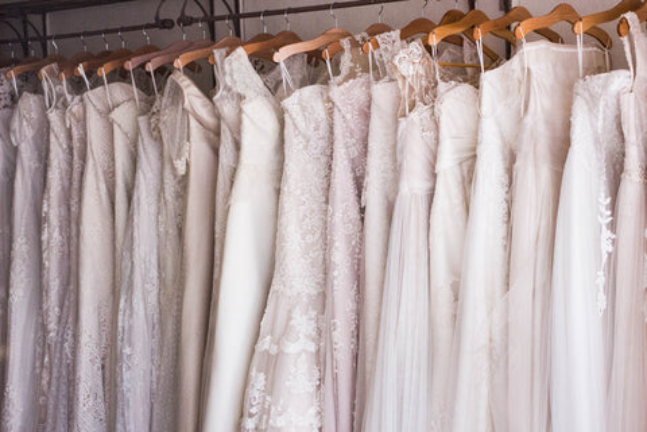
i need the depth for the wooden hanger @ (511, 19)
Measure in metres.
3.5 m, roughly.
